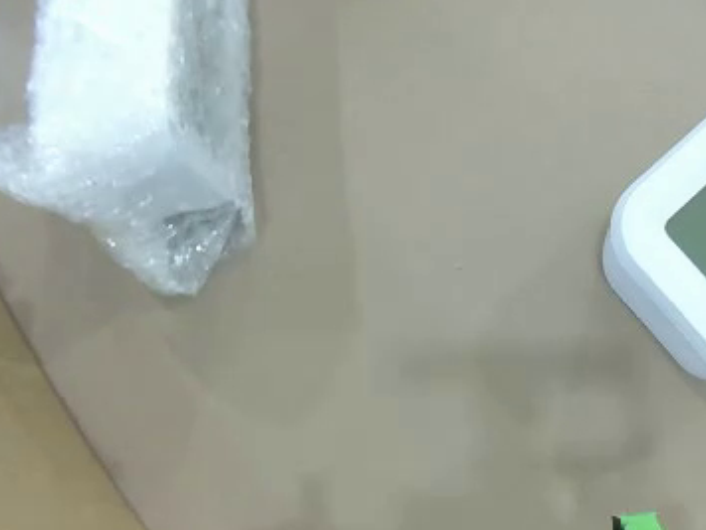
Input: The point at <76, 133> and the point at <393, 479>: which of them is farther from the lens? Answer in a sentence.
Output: I'd go with the point at <393, 479>.
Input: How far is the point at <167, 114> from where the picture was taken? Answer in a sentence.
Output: The depth is 206 mm.
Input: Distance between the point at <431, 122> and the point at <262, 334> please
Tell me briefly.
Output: Roughly 100 mm.
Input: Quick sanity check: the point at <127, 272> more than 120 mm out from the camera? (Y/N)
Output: Y.
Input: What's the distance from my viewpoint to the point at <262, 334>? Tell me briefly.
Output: Roughly 263 mm from the viewpoint.
